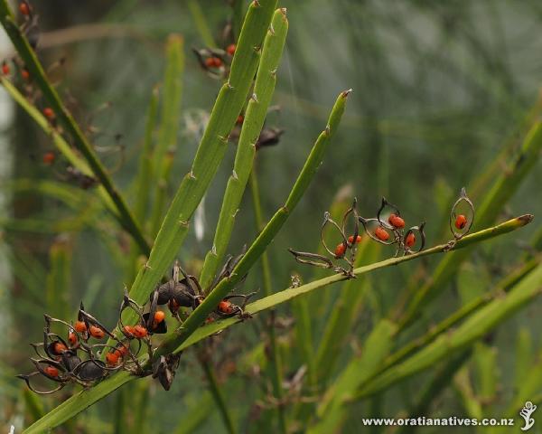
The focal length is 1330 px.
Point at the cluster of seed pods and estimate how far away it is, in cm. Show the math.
Position in the image: (126, 351)
Edges: (21, 378), (254, 293)
Apparent span = √((254 - 21)² + (378 - 293)²) = 248 px
Physical span ≈ 4.5 cm
Depth = focal length × physical span / apparent span = 1330 × 4.5 / 248 = 24.1 cm
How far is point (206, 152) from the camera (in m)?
0.241
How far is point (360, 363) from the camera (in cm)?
34.7
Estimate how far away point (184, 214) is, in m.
0.243
